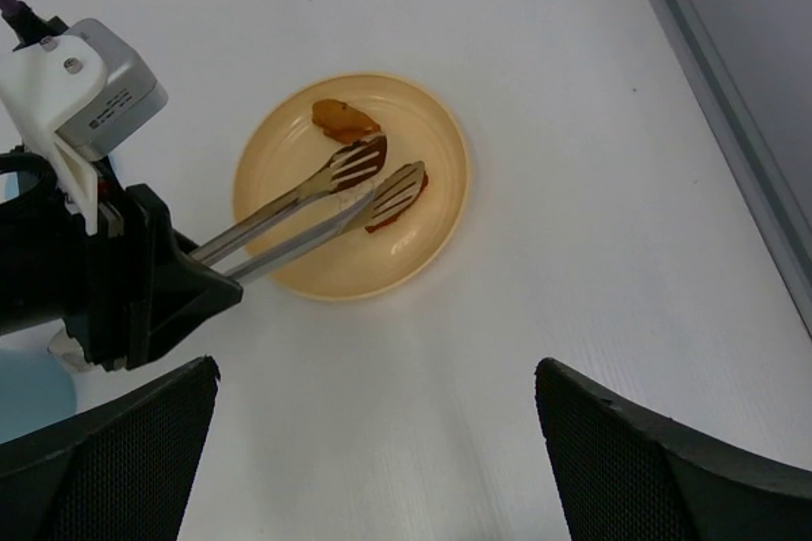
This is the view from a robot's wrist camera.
Q1. The plate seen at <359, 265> or the food seen at <340, 121>: which one is nearer the fingertips? Return JSON.
A1. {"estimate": "plate"}

